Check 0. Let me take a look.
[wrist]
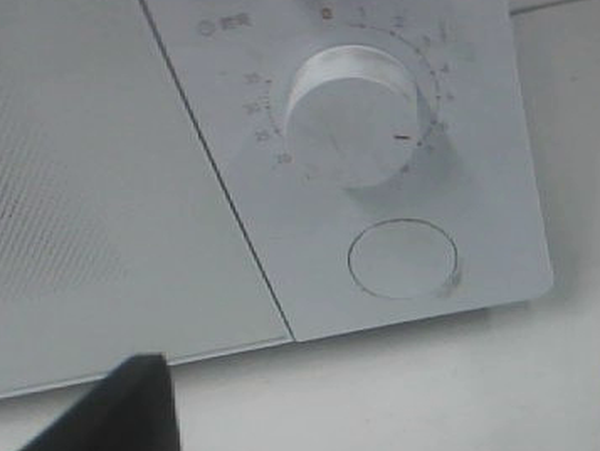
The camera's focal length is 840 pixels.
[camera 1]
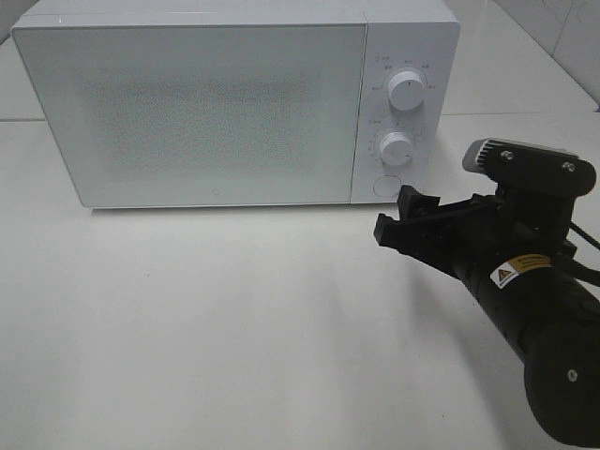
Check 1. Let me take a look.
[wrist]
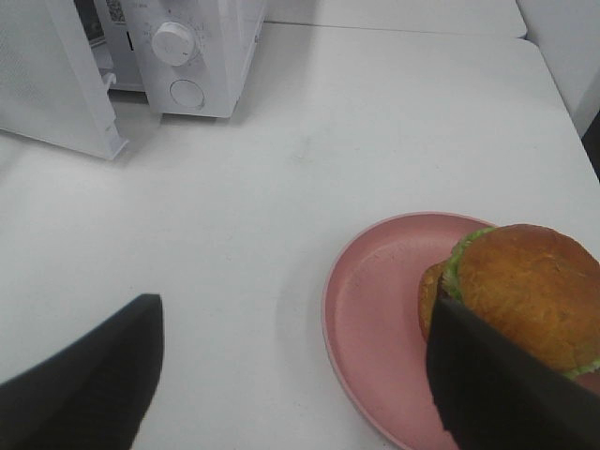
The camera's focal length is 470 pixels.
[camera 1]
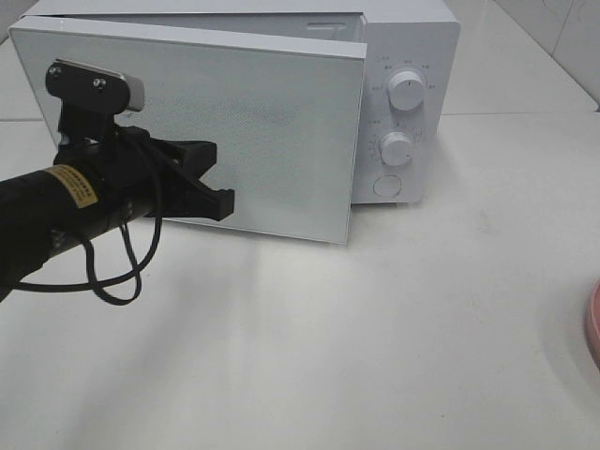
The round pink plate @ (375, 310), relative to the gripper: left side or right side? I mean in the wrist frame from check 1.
right
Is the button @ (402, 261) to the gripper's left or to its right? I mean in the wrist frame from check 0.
right
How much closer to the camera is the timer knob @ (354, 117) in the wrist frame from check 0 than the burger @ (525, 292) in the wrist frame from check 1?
0.055 m
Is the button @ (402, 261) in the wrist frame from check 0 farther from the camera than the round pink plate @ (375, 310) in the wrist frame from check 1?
no
